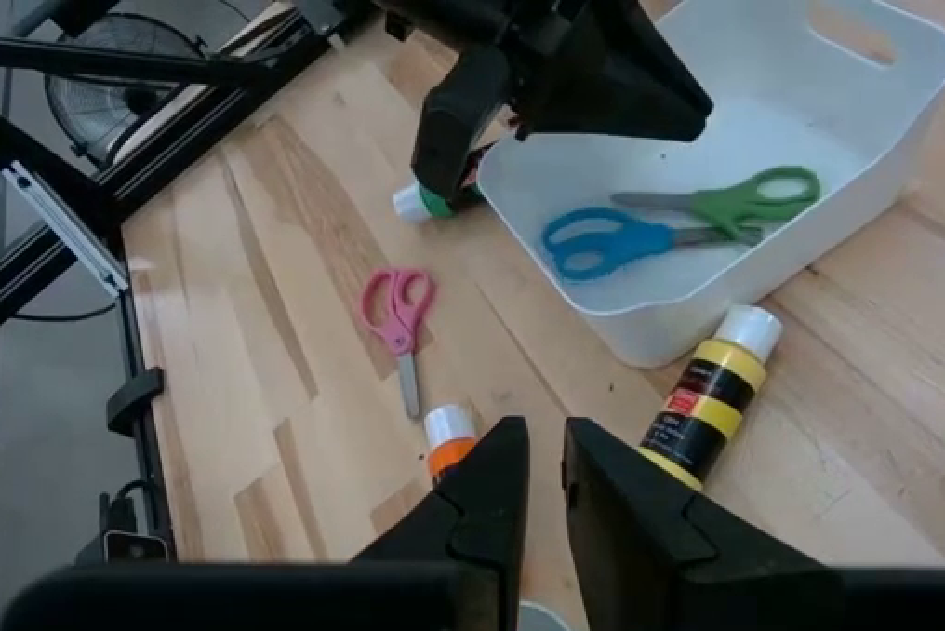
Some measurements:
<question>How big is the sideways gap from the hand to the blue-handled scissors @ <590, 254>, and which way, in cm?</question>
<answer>5.0 to the right</answer>
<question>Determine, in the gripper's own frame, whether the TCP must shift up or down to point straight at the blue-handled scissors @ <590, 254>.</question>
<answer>down</answer>
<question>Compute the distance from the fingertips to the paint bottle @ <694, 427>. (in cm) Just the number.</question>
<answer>18.4</answer>
